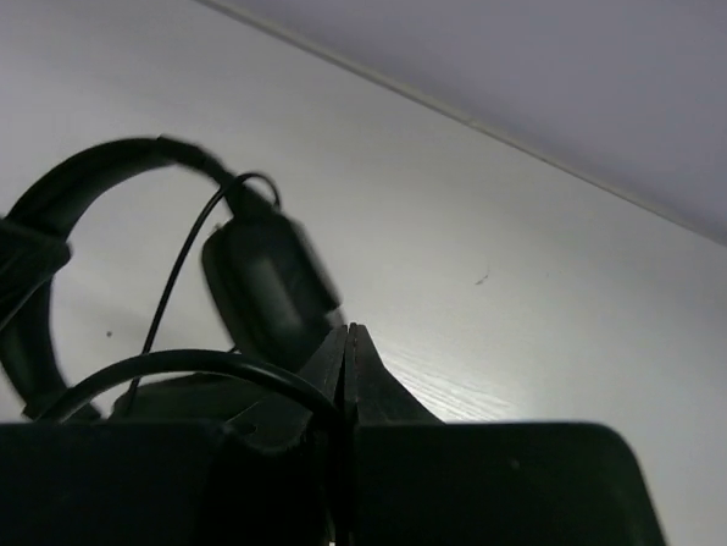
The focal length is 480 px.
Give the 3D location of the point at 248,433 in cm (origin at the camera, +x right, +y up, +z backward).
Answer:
(-1.7, -2.3, -7.1)

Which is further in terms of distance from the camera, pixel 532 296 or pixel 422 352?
pixel 532 296

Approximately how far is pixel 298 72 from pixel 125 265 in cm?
30.4

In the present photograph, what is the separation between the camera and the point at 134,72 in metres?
0.545

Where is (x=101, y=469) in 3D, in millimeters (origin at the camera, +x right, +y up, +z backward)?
(-17, -13, -32)

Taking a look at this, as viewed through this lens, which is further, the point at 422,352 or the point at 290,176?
the point at 290,176

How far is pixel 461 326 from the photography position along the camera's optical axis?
0.501m

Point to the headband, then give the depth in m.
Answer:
[90,174], 0.238 m

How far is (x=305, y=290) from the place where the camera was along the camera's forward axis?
21.8cm

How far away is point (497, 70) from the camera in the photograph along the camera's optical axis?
542 mm

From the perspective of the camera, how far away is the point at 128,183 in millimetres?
497

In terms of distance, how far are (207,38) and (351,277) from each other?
1.136ft

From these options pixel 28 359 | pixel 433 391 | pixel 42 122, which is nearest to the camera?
pixel 28 359

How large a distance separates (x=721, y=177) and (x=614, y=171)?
0.365 feet

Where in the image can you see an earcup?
(270, 275)

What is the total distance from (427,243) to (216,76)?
31.4cm

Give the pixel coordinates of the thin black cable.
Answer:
(205, 363)

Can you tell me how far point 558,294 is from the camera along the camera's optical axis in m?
0.533

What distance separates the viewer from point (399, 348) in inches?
18.99

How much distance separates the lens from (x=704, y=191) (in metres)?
0.566
